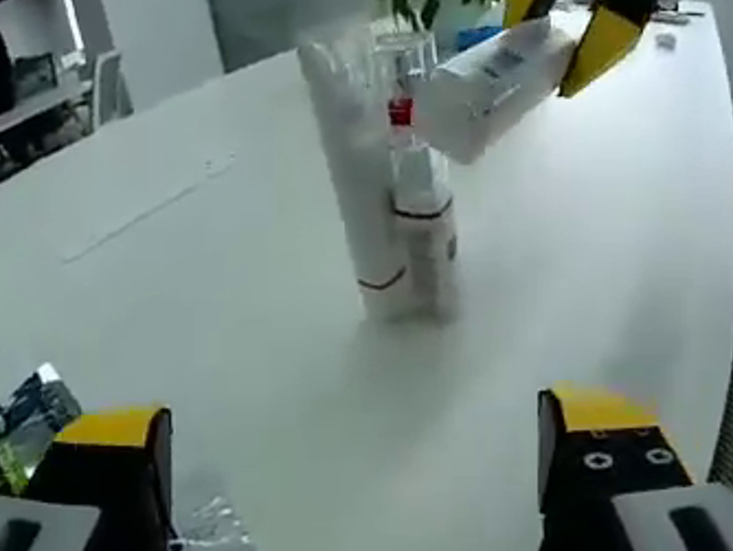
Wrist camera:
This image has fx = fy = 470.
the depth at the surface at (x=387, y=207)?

25.7 centimetres

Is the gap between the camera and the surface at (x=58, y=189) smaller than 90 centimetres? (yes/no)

yes

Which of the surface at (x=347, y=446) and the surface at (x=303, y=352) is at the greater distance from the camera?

the surface at (x=303, y=352)

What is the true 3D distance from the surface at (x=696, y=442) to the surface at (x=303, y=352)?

24.3 centimetres

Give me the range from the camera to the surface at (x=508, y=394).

24.7 centimetres

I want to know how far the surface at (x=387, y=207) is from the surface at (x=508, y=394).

12.5 centimetres

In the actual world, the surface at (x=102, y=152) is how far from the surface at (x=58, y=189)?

15.2 centimetres

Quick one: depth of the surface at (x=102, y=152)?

77.3 centimetres

